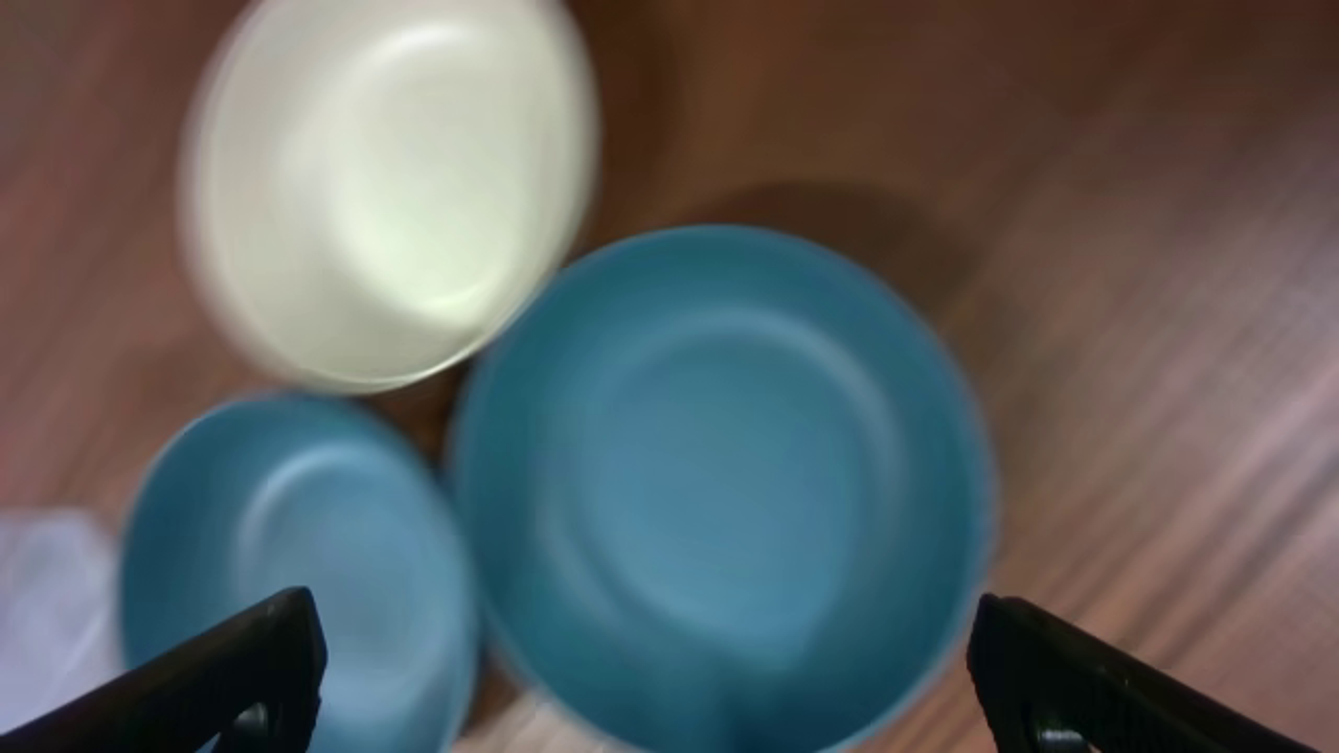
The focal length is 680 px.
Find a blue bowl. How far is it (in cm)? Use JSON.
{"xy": [722, 450], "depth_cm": 29.7}
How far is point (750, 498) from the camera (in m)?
0.29
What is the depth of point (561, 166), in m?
0.32
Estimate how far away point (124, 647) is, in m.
0.33
